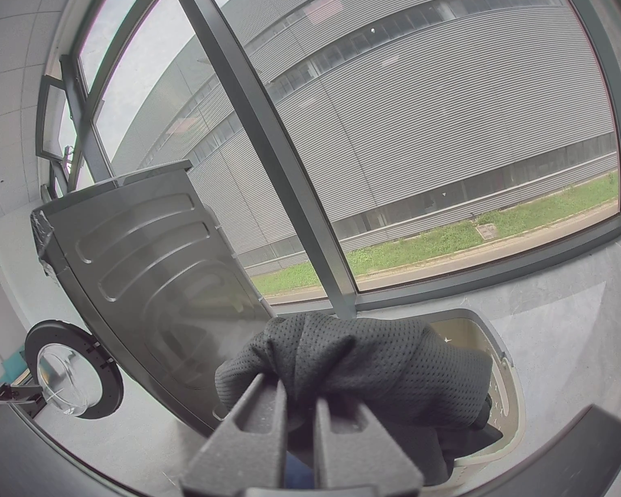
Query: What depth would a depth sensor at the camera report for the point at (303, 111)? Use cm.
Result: 69.9
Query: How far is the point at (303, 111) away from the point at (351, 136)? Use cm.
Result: 20.5
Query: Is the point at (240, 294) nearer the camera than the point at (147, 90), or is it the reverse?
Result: point at (240, 294)
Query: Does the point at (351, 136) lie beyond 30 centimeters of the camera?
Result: Yes
